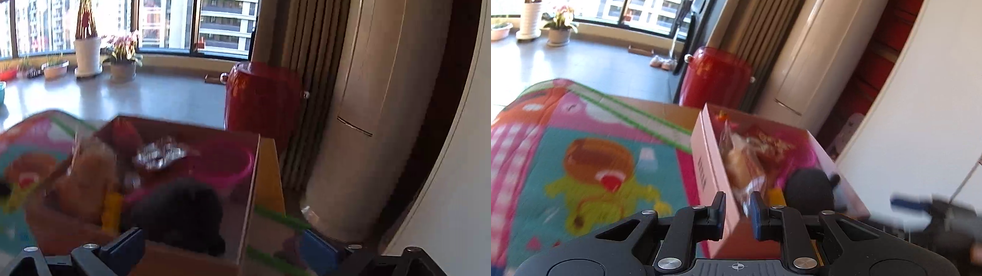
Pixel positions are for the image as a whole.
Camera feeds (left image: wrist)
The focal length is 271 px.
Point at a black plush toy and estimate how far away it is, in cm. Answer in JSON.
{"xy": [181, 212], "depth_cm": 20.9}
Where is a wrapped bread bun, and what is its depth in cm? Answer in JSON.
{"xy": [87, 183], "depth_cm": 22.8}
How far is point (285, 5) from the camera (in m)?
0.839
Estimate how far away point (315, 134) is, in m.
0.997
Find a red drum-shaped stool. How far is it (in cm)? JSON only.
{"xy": [263, 95], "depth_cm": 81.5}
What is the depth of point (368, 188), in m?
0.827
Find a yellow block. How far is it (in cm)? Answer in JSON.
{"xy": [112, 208], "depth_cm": 22.9}
